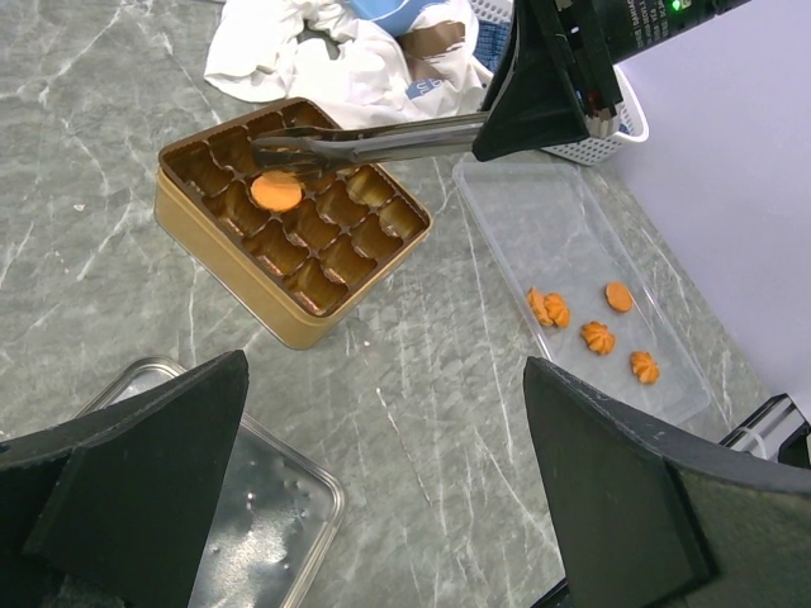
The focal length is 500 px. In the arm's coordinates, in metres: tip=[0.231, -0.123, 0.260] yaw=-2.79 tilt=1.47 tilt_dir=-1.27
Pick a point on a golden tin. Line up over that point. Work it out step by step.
Golden tin: pixel (240, 271)
Spot straight below the gripper: (234, 510)
Error right in the picture ≈ -0.035 m
Error up in the picture ≈ 0.163 m
Picture right, in the arm's axes = (cos(yaw), sin(yaw)) = (cos(-2.79), sin(-2.79)) = (-0.939, -0.344)
Picture up, in the arm's axes = (-sin(yaw), cos(yaw)) = (0.344, -0.939)
Move = error right × picture right + error up × picture up = -0.035 × (-0.939, -0.344) + 0.163 × (0.344, -0.939) = (0.089, -0.141) m
Target = tip + move = (0.231, -0.123) + (0.089, -0.141) = (0.320, -0.264) m
Distance to move = √(0.089² + (-0.141)²) = 0.167 m
Already lined up (within 0.02 m)? 0.167 ≥ 0.02, so no
